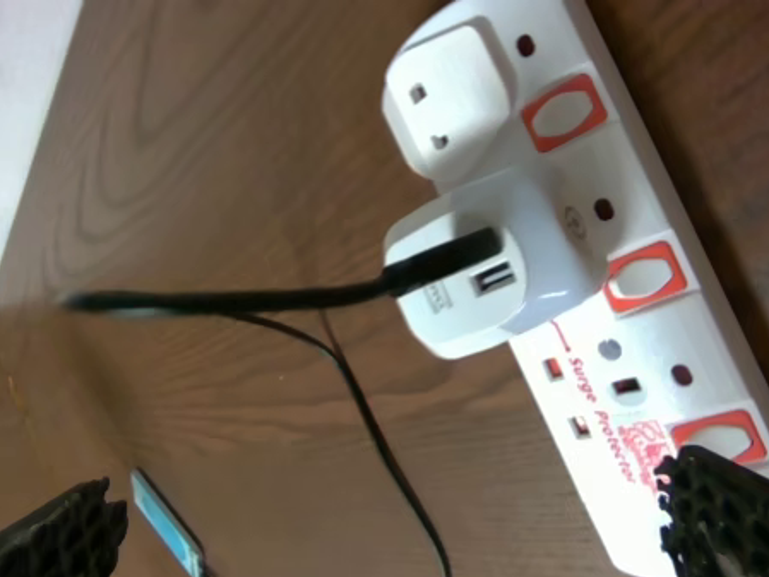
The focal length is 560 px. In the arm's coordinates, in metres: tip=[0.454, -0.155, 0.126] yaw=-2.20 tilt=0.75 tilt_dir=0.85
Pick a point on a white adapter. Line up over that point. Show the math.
White adapter: at (485, 305)
Going straight down, the gripper lands at: (617, 325)
Error right in the picture ≈ -0.027 m
Error up in the picture ≈ 0.009 m
Picture right, in the arm's axes = (cos(yaw), sin(yaw)) = (cos(-2.20), sin(-2.20)) = (-0.589, -0.808)
Picture up, in the arm's axes = (-sin(yaw), cos(yaw)) = (0.808, -0.589)
Move = error right × picture right + error up × picture up = -0.027 × (-0.589, -0.808) + 0.009 × (0.808, -0.589) = (0.023, 0.017) m
Goal = tip + move = (0.454, -0.155) + (0.023, 0.017) = (0.477, -0.138) m
Distance to move = √(0.023² + 0.017²) = 0.029 m
Lined up already (within 0.02 m)? 0.029 ≥ 0.02, so no
